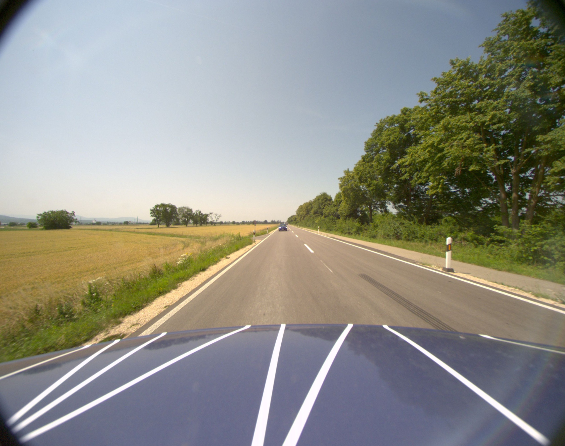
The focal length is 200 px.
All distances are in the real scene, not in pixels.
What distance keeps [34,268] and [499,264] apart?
75.5 feet

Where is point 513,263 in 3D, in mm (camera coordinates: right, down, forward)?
(9674, 1595, 8344)

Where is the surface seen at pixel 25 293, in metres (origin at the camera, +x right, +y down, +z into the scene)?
(-8.94, 2.36, 6.88)

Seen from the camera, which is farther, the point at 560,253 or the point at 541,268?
the point at 541,268

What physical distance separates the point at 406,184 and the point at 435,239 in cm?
1130

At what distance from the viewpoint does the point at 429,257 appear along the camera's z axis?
10.8 metres

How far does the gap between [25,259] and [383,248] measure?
25027 millimetres

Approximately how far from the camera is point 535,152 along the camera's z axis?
11.3 m

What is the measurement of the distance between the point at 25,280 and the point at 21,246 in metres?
21.1

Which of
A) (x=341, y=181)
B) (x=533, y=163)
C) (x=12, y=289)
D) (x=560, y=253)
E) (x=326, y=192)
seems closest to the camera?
(x=560, y=253)

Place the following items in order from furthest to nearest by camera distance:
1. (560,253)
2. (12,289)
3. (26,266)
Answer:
(26,266) > (12,289) > (560,253)

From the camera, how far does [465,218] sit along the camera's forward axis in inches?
736

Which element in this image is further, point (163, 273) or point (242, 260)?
point (242, 260)

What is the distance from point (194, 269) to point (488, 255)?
1373cm

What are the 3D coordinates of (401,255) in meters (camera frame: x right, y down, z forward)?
(6.77, 1.73, 11.41)

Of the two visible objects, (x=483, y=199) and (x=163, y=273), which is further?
(x=483, y=199)

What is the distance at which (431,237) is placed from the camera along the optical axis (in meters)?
13.3

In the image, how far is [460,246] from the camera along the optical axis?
38.0 ft

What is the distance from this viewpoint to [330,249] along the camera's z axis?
12509mm

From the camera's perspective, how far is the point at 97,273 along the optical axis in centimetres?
981

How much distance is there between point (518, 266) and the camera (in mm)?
8146

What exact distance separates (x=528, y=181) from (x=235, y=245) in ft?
66.2

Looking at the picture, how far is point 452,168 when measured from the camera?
1255 centimetres
